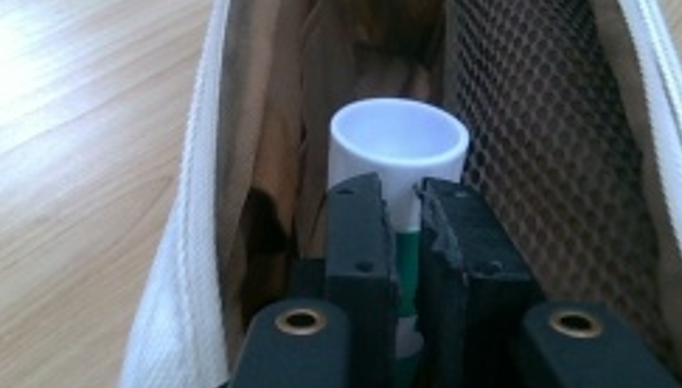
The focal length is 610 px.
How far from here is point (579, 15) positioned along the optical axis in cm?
14.9

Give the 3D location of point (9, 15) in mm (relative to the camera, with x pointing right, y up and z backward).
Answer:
(-151, 81, -280)

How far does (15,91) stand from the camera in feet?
0.817

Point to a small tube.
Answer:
[397,158]

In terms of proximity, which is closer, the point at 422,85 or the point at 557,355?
the point at 557,355

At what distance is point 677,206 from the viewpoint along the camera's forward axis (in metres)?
0.092

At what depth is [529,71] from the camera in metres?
0.150

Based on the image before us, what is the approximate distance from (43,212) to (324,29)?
0.380 feet

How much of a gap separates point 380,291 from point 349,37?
169 millimetres

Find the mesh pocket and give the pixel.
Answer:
[545, 122]

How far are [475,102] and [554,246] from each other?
49 millimetres

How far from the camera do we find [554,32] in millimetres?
151

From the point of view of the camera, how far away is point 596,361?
0.066 m

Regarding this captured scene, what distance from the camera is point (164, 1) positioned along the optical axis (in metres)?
0.292

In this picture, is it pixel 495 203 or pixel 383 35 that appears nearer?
pixel 495 203

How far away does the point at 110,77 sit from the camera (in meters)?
0.257

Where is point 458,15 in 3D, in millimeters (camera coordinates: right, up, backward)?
(35, 53, -182)

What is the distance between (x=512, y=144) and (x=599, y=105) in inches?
0.81

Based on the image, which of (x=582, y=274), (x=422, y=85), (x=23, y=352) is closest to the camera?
(x=582, y=274)
